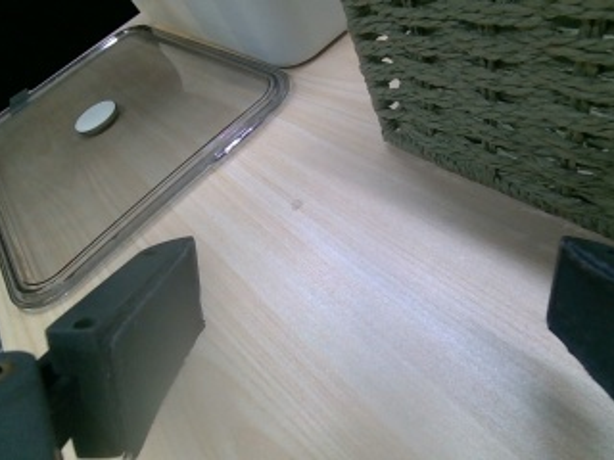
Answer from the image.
The distance separating the lid at 123,163 and the basket wall at 553,106 is roughly 10.2 inches.
In the real scene, pixel 344,386 and pixel 440,259 are separated by 2.2 inches, point to point.
Given the lid at 123,163 and the basket wall at 553,106, the farther one from the lens is the lid.
Relative to the camera, pixel 595,353 sits at a depth of 3.0 inches.
Pixel 344,386 is at a depth of 5.5 inches.
Pixel 121,52 sits 16.5 inches from the camera.
